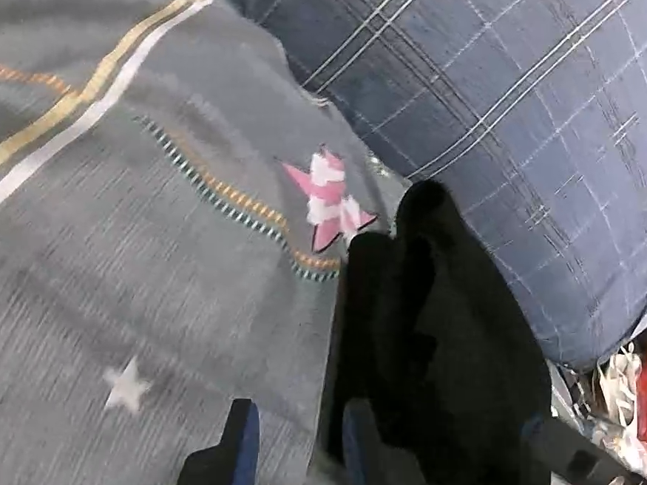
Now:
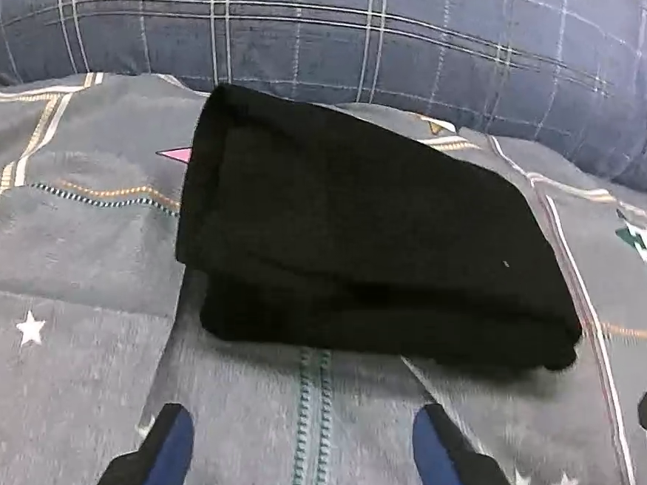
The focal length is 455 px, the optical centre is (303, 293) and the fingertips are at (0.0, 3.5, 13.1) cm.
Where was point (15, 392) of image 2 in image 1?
out of view
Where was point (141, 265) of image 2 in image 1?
[265, 334]
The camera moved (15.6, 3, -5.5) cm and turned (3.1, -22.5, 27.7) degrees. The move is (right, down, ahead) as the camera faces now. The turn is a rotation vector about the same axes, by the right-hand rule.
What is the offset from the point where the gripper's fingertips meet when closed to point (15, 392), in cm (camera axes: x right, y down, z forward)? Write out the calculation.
In image 1: out of view, so can't triangulate
Estimated depth ~ 18.0 cm
Right of the camera ~ -13.5 cm
Down from the camera ~ 4.6 cm
Offset = (right, down, depth) - fingertips = (-13.5, 4.6, 18.0) - (0.0, 3.5, 13.1) = (-13.5, 1.1, 4.9) cm
Between the fingers? no
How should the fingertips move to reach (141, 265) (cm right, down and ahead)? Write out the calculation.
In image 1: (265, 334)
Lens distortion: small
Without the rotation = (265, 334) rotated by (-3.1, 22.5, -27.7) degrees = (473, 330)
Parallax in x = 473 - 141 = 332 px
Pixels from centre = 473 - 303 = 170 px
Depth = (focal length * move right - pixels from centre * move ahead) / parallax = (455 * 15.6 - 170 * (-5.5)) / 332 = (7098 - (-935)) / 332 = 8033 / 332 = 24.2 cm
Right of the camera ~ -9.0 cm
Down from the camera ~ -1.6 cm
Offset = (right, down, depth) - fingertips = (-9.0, -1.6, 24.2) - (0.0, 3.5, 13.1) = (-9.0, -5.1, 11.1) cm
Between the fingers? no
